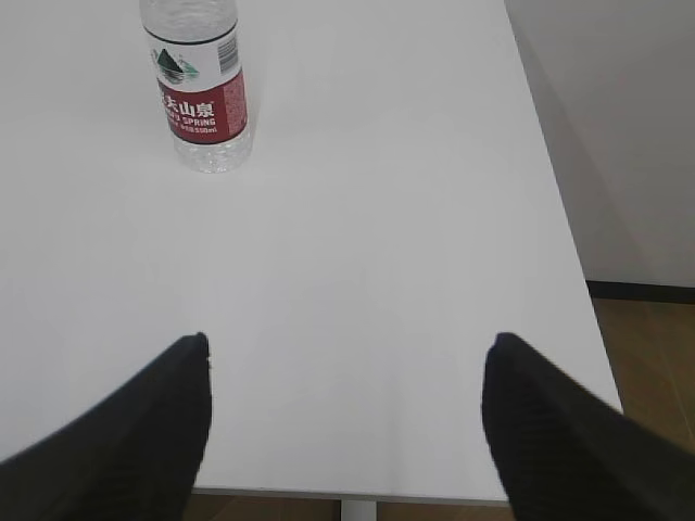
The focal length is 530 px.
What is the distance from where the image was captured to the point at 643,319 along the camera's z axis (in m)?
1.329

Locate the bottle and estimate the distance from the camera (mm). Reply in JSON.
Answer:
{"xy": [198, 92], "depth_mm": 387}

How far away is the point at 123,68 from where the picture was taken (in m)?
0.523

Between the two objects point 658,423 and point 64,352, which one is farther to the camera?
point 658,423

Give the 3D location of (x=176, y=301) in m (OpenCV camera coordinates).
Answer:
(-0.121, 0.042, 0.373)

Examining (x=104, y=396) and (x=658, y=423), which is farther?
(x=658, y=423)

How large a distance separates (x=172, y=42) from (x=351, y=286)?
8.11 inches

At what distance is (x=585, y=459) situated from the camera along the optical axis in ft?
0.250

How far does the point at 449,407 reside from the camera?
33.9cm

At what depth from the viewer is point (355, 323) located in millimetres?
371

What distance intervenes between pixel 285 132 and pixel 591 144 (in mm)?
624

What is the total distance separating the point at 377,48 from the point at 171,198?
284mm

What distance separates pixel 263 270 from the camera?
0.393m

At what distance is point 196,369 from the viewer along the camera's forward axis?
0.106 m

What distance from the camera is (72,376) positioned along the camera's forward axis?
13.26 inches

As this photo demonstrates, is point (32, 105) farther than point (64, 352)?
Yes

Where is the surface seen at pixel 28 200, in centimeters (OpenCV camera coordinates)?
(-25.0, -3.2, 41.8)

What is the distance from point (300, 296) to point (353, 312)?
40mm

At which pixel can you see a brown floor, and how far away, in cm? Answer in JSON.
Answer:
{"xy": [651, 358], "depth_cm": 126.8}
